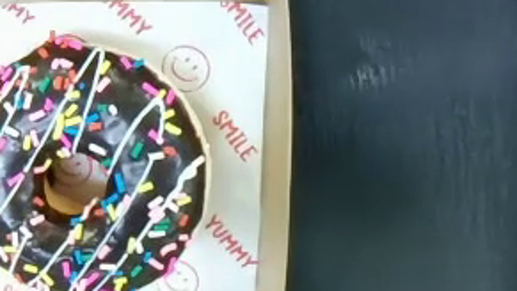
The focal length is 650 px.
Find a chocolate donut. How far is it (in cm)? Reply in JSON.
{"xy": [75, 100], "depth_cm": 21.1}
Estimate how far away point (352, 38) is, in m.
0.228
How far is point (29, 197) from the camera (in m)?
0.221
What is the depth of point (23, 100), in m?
0.212
